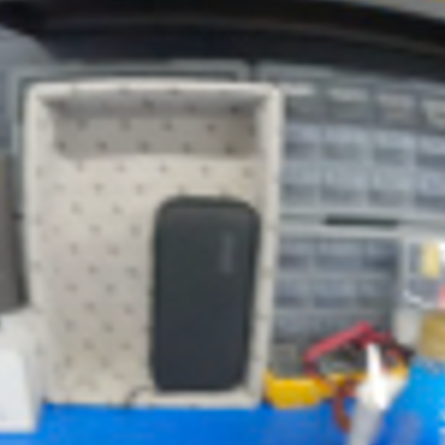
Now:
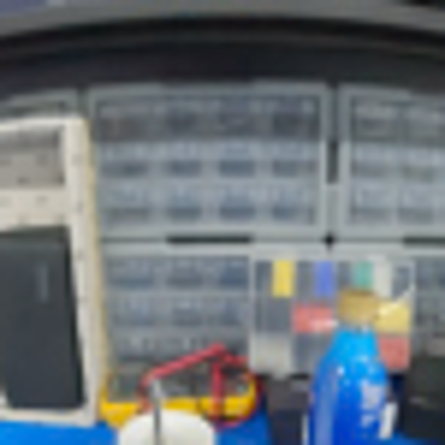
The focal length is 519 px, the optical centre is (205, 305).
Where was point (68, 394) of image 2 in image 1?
[228, 374]
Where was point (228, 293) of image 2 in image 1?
[372, 275]
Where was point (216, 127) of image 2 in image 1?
[376, 117]
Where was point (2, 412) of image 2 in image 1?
[149, 396]
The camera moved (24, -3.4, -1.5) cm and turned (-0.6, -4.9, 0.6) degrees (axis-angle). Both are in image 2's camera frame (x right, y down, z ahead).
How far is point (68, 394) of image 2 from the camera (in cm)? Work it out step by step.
In image 1: (228, 374)
Lens distortion: too large to triangulate
Depth ≈ 59.1 cm
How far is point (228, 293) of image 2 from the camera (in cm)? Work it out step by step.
In image 1: (372, 275)
Lens distortion: too large to triangulate
Depth ≈ 63.6 cm
